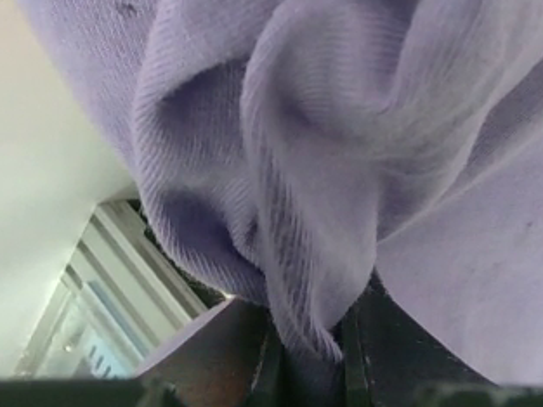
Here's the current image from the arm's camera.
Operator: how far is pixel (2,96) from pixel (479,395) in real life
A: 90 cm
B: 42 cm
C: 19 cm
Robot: B
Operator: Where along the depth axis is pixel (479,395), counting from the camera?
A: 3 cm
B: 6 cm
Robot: A
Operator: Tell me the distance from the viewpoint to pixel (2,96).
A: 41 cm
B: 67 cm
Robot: A
